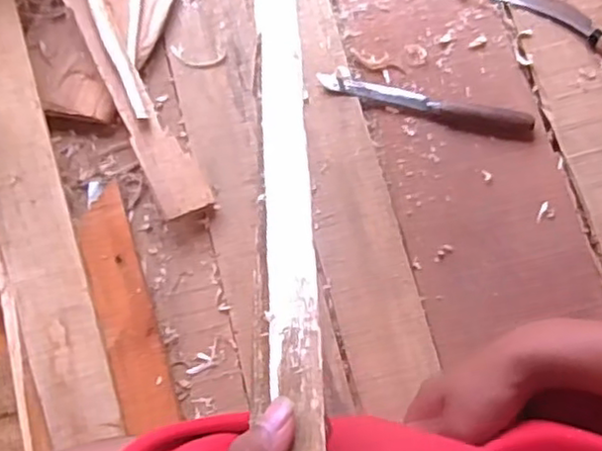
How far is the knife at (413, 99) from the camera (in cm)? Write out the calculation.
Edge pixels: (319, 83), (534, 127)
Physical size across the view: about 22.4 cm
Apparent size = sqrt((534 - 319)^2 + (127 - 83)^2) = 219 px
Focal length: about 660 px
Distance from the camera = focal length * physical size / apparent size = 660 * 22.4 / 219 = 67.5 cm
